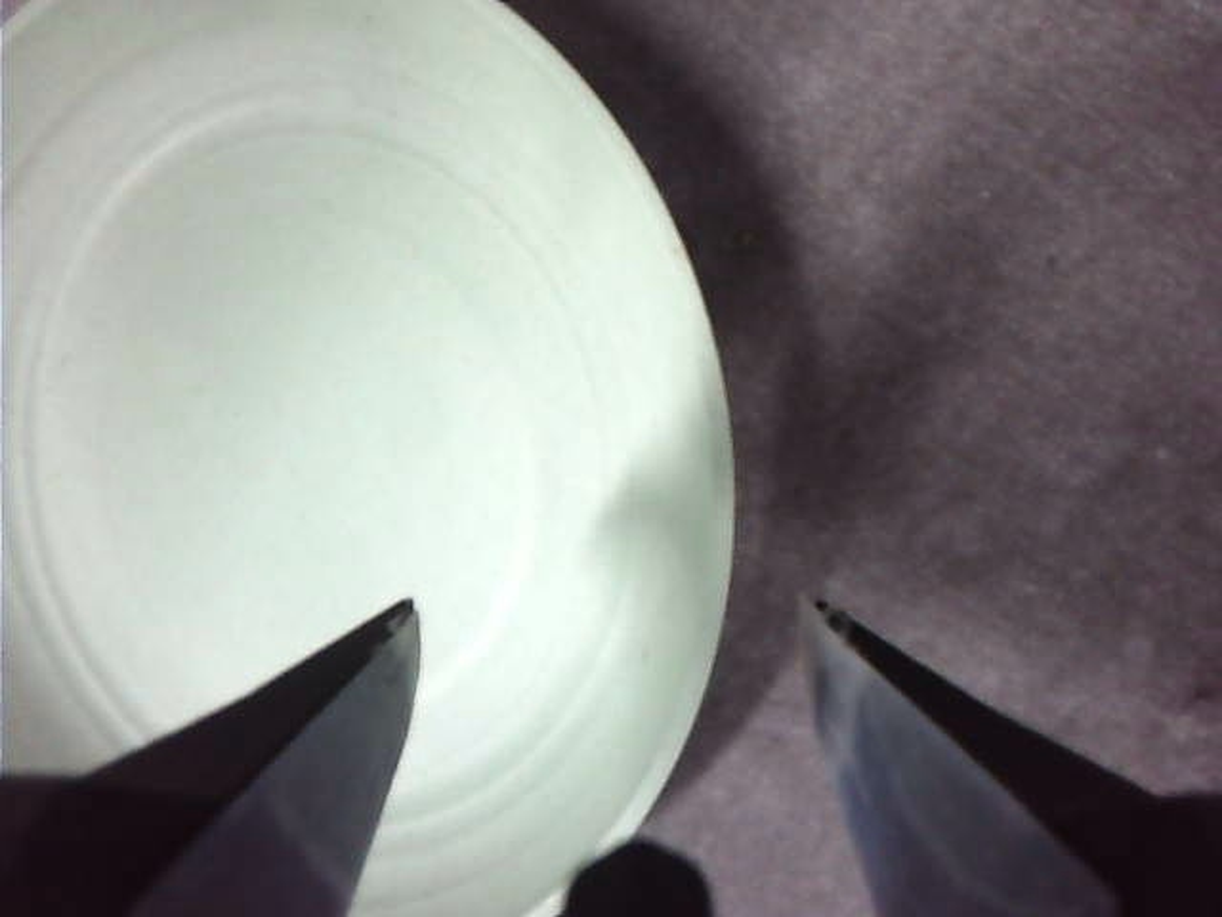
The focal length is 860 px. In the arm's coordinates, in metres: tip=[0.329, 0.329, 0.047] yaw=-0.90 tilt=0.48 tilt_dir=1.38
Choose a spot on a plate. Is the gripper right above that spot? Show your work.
Plate: pixel (358, 342)
Spot straight below the gripper: (651, 605)
Offset right in the image: about -0.064 m
Offset up in the image: about 0.047 m
Image right, in the arm's axes = (cos(yaw), sin(yaw)) = (cos(-0.90), sin(-0.90)) = (0.622, -0.783)
Image up, in the arm's axes = (-sin(yaw), cos(yaw)) = (0.783, 0.622)
Move = offset right * image right + offset up * image up = -0.064 * (0.622, -0.783) + 0.047 * (0.783, 0.622) = (-0.003, 0.079) m
New position = tip + move = (0.329, 0.329) + (-0.003, 0.079) = (0.326, 0.408) m
Distance to move = sqrt((-0.003)^2 + 0.079^2) = 0.079 m
Lined up (within 0.02 m)? 0.079 >= 0.02, so no
